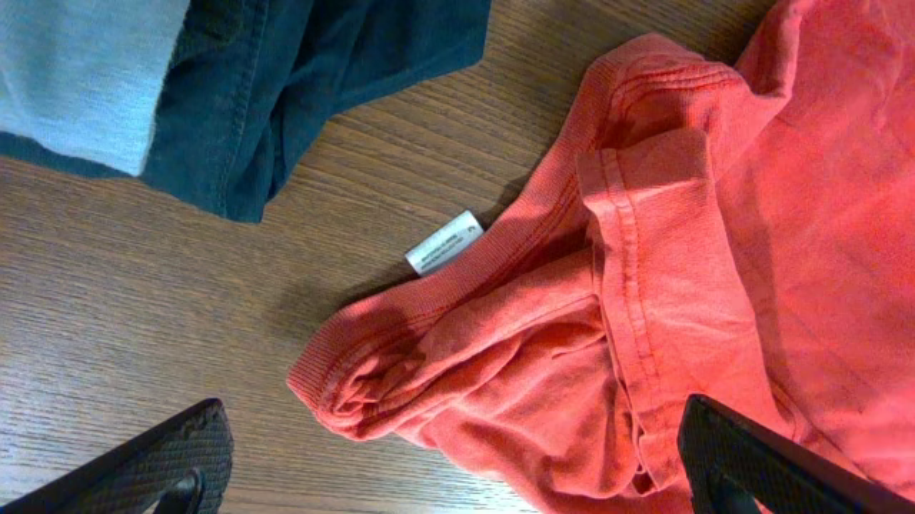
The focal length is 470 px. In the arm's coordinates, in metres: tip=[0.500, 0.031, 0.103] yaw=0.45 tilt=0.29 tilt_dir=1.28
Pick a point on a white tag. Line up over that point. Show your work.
White tag: at (445, 242)
Where the gripper would land: (409, 277)
Gap right in the picture ≈ 0.015 m
Gap up in the picture ≈ 0.015 m
Picture right, in the arm's axes = (cos(yaw), sin(yaw)) = (cos(0.45), sin(0.45)) = (0.900, 0.435)
Picture up, in the arm's axes = (-sin(yaw), cos(yaw)) = (-0.435, 0.900)
Move = gap right × picture right + gap up × picture up = 0.015 × (0.900, 0.435) + 0.015 × (-0.435, 0.900) = (0.007, 0.020) m
Goal = tip + move = (0.500, 0.031) + (0.007, 0.020) = (0.507, 0.051) m
Distance to move = √(0.007² + 0.020²) = 0.021 m
Lined up before moving (within 0.02 m)? 0.021 ≥ 0.02, so no
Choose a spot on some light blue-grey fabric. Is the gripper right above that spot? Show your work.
Light blue-grey fabric: at (72, 72)
Where the gripper would land: (409, 277)
Gap right in the picture ≈ -0.077 m
Gap up in the picture ≈ 0.070 m
Picture right, in the arm's axes = (cos(yaw), sin(yaw)) = (cos(0.45), sin(0.45)) = (0.900, 0.435)
Picture up, in the arm's axes = (-sin(yaw), cos(yaw)) = (-0.435, 0.900)
Move = gap right × picture right + gap up × picture up = -0.077 × (0.900, 0.435) + 0.070 × (-0.435, 0.900) = (-0.100, 0.030) m
Goal = tip + move = (0.500, 0.031) + (-0.100, 0.030) = (0.400, 0.061) m
Distance to move = √((-0.100)² + 0.030²) = 0.104 m
Lined up (within 0.02 m)? 0.104 ≥ 0.02, so no
